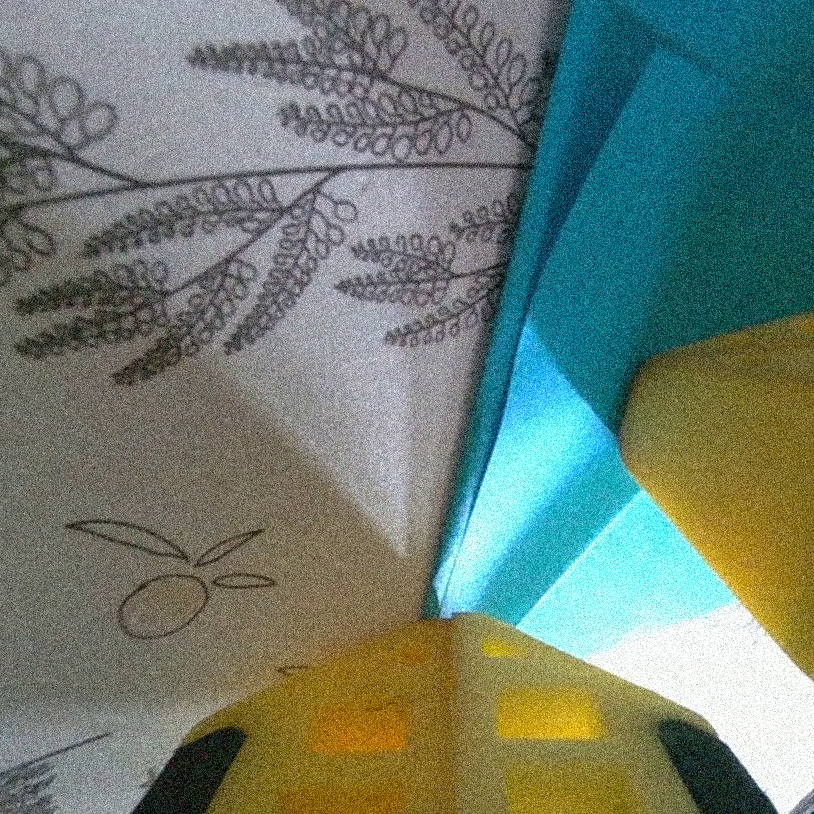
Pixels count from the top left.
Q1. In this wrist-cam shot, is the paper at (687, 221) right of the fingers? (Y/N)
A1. Y.

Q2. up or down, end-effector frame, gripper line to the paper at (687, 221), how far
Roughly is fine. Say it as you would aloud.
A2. Up six centimetres.

